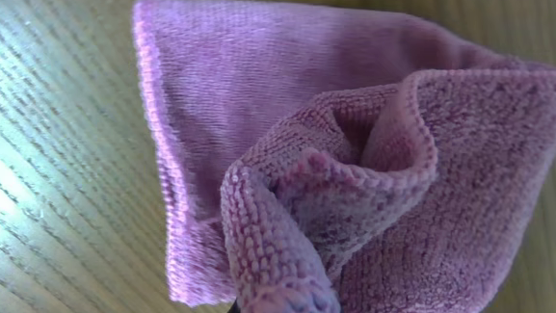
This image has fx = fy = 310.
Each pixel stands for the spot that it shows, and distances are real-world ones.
point [239, 147] to point [288, 219] straight line = 4.9 centimeters
point [352, 96]–point [461, 56] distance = 5.3 centimeters
camera range to point [239, 147] = 12.1 centimeters
camera depth of point [461, 56] = 12.1 centimeters
